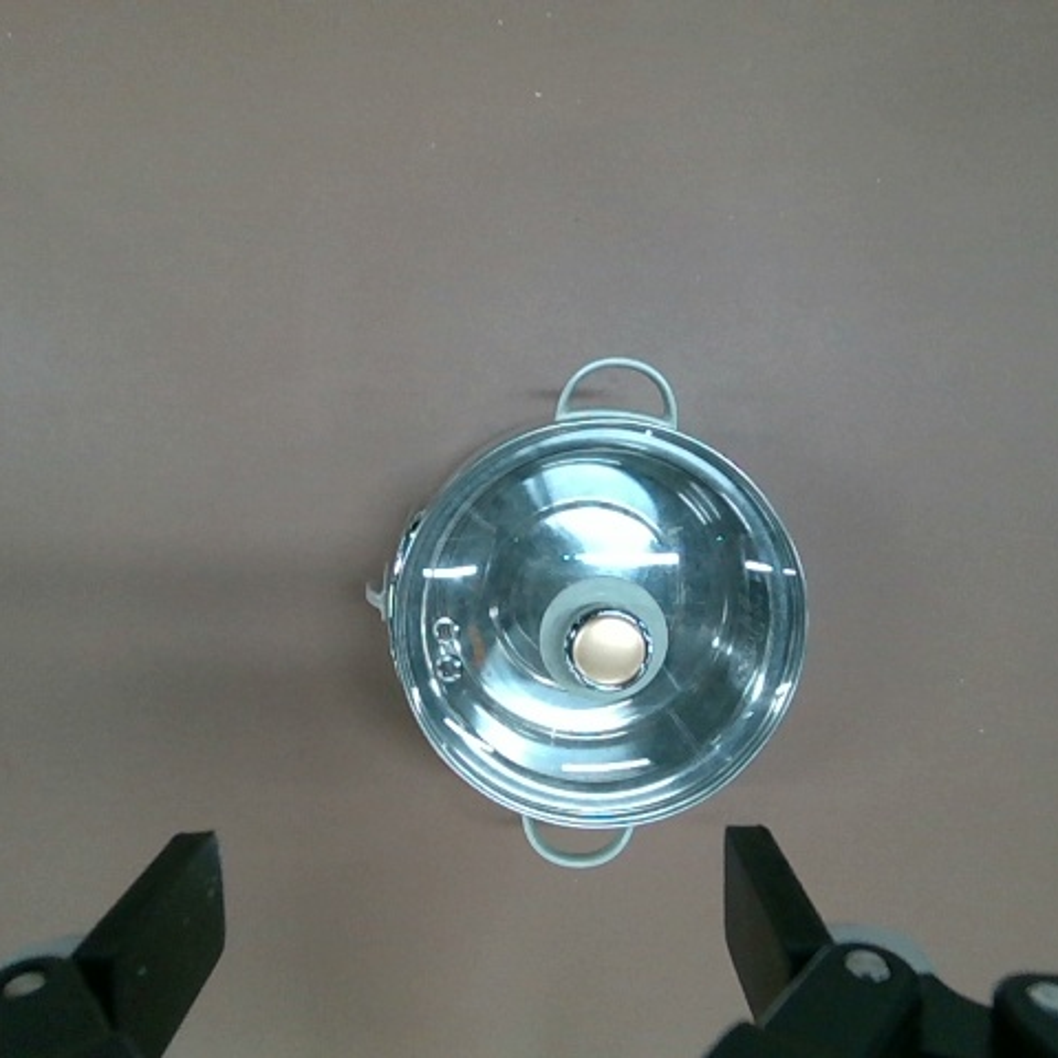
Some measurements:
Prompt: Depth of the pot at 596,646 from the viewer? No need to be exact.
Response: Approximately 18 in.

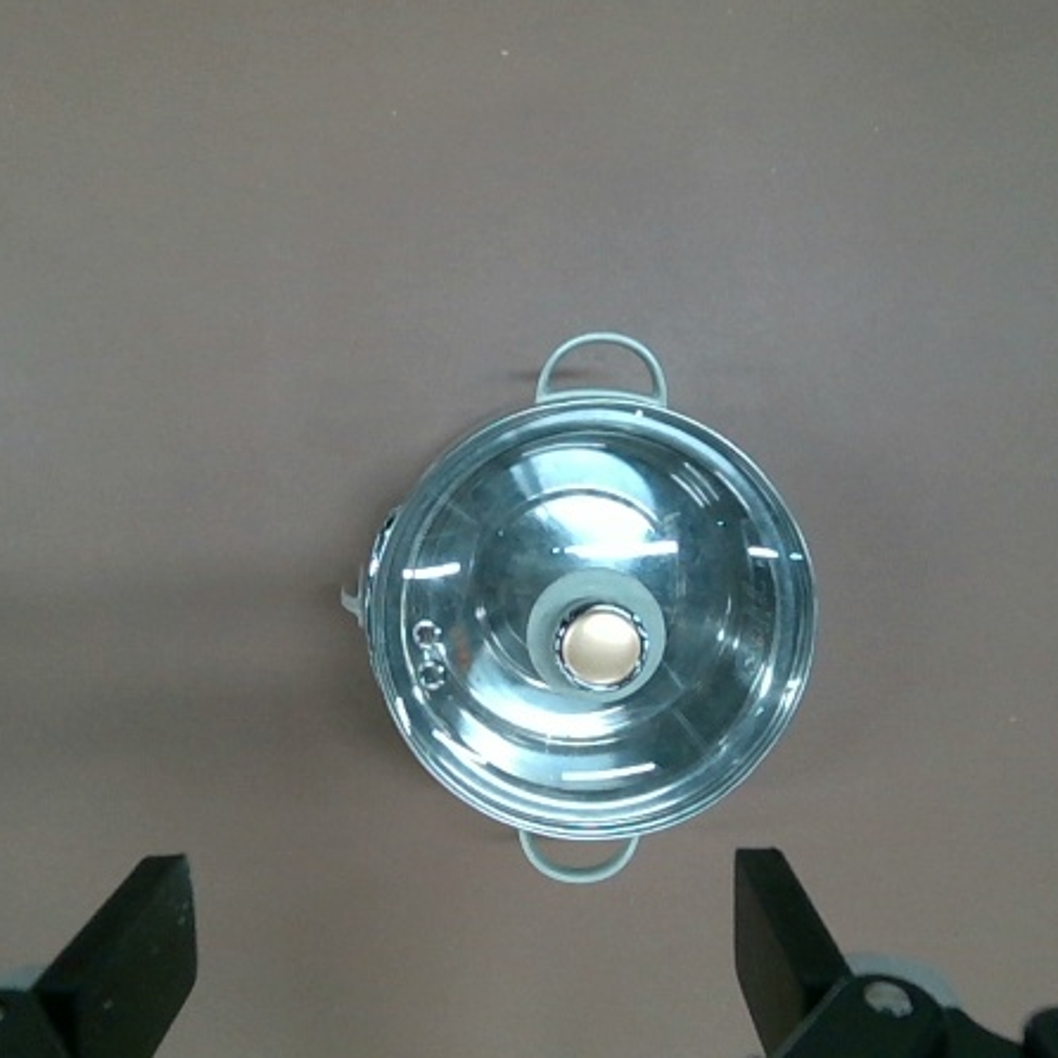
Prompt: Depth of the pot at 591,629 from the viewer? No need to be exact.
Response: Approximately 18 in.

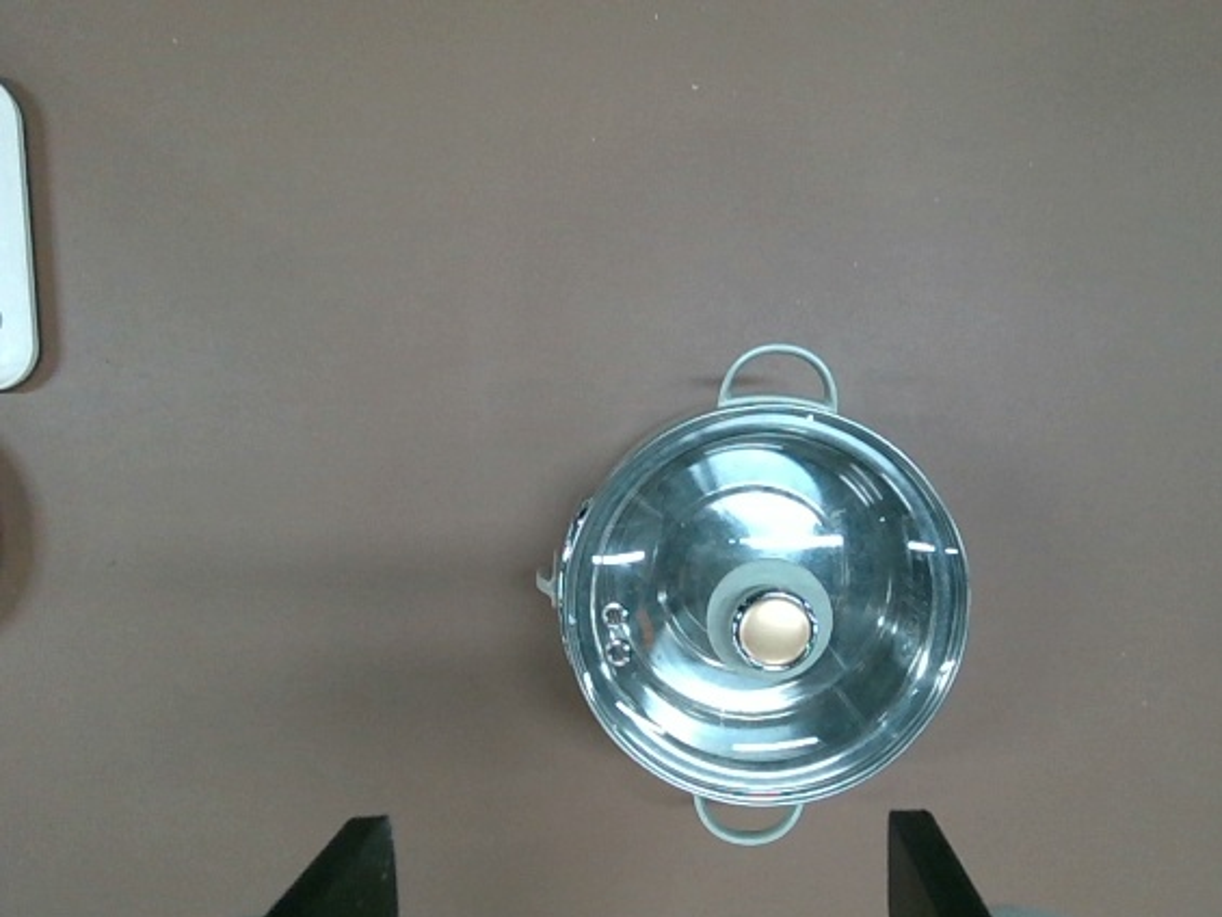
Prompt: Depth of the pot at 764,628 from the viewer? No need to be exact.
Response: Approximately 18 in.

